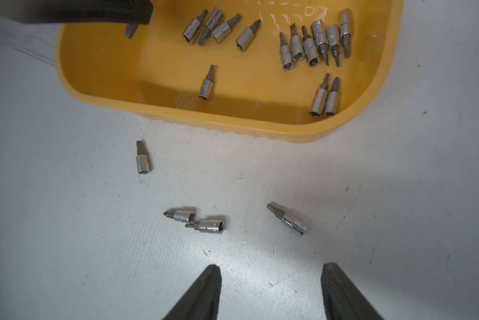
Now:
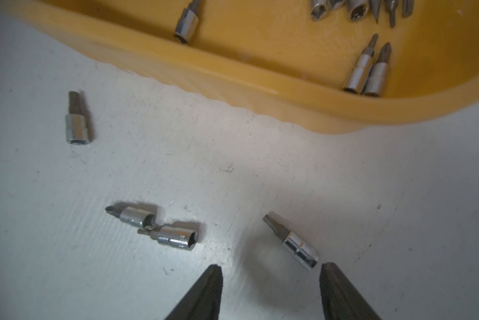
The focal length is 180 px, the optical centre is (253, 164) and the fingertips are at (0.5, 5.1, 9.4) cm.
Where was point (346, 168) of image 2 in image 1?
[320, 164]
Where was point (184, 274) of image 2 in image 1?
[217, 253]
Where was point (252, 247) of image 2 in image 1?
[261, 228]
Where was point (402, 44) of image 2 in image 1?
[346, 76]
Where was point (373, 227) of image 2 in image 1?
[345, 203]
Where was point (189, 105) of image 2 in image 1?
[211, 138]
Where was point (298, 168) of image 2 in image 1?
[287, 169]
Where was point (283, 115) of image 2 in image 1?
[272, 136]
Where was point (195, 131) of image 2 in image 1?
[216, 154]
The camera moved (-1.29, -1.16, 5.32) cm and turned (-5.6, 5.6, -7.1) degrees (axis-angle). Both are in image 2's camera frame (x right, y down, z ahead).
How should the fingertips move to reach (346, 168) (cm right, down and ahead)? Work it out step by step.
Match in image 1: (320, 164)
Lens distortion: small
With the camera's turn undone = (320, 164) rotated by (5.6, -5.6, 7.1) degrees = (301, 154)
Shift in x = 301 - 346 = -45 px
Pixels from centre = 301 - 253 = 48 px
Depth = (focal length · move right - pixels from centre · move ahead) / shift = (180 · (-1.29) - 48 · 5.32) / (-45) = (-232.2 - 255.36) / (-45) = -487.56 / (-45) = 10.8 cm
Right of the camera = (x - centre x) · depth / focal length = (346 - 253) · 10.8 / 180 = 5.6 cm
Down from the camera = (y - centre y) · depth / focal length = (168 - 164) · 10.8 / 180 = 0.2 cm
From the fingertips = (right, down, depth) - fingertips = (5.6, 0.2, 10.8) - (0.5, 5.1, 9.4) = (5.1, -4.9, 1.4) cm
Would the fingertips close on that exact spot? no
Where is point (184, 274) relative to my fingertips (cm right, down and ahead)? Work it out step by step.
Match in image 1: (217, 253)
Lens distortion: small
With the camera's turn undone = (217, 253) rotated by (5.6, -5.6, 7.1) degrees = (191, 228)
Shift in y = 228 - 274 = -46 px
Pixels from centre = 228 - 164 = 64 px
Depth = (focal length · move down - pixels from centre · move ahead) / shift = (180 · (-1.16) - 64 · 5.32) / (-46) = (-208.8 - 340.48) / (-46) = -549.28 / (-46) = 11.9 cm
Right of the camera ≈ -4.6 cm
Down from the camera ≈ 6.8 cm
From the fingertips = (right, down, depth) - fingertips = (-4.6, 6.8, 11.9) - (0.5, 5.1, 9.4) = (-5.1, 1.7, 2.5) cm
Would the fingertips close on that exact spot? no
